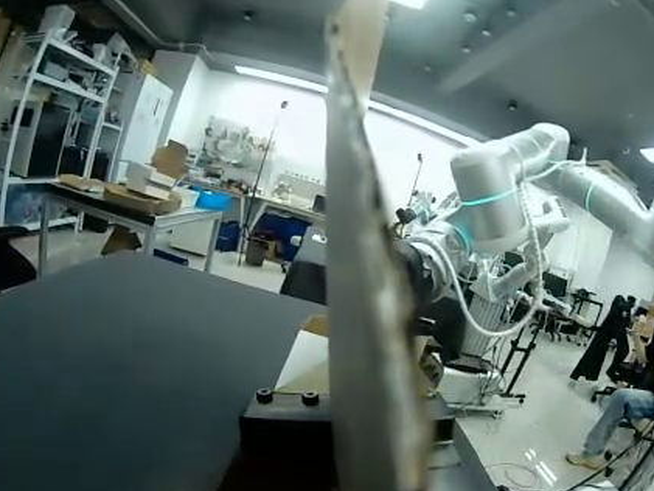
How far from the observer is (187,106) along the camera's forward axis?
414.7 cm

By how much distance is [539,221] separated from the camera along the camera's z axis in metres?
1.286

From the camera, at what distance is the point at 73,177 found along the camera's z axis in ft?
4.518

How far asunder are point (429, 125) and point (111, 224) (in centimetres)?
457.1

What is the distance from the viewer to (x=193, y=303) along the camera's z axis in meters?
0.553

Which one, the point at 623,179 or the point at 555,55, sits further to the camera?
the point at 623,179

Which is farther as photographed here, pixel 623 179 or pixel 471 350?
pixel 623 179

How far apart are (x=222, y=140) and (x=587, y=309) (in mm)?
6584

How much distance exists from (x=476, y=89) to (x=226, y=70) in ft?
12.346

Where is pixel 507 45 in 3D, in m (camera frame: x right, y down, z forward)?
(1.635, -1.865, 2.277)

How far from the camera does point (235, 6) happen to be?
3418mm

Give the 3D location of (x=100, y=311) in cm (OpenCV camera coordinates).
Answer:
(-34.7, 9.9, 40.5)

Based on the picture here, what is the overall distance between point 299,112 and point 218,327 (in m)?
4.630

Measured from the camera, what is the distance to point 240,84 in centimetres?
448.4

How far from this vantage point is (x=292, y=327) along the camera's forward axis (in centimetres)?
59.4

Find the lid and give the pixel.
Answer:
(370, 331)

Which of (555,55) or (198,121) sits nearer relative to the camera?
(555,55)

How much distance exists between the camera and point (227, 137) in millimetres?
4561
